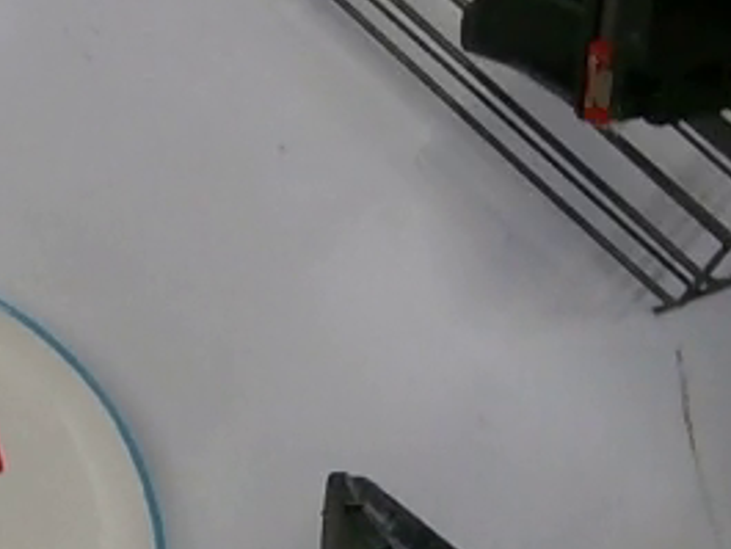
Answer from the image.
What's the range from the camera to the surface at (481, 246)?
438 millimetres
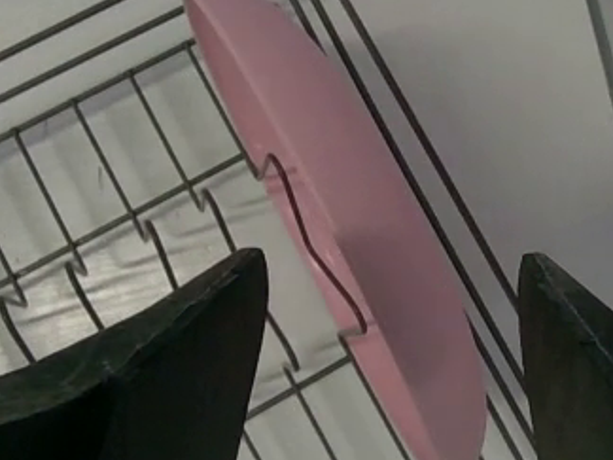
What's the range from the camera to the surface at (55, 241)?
385 millimetres
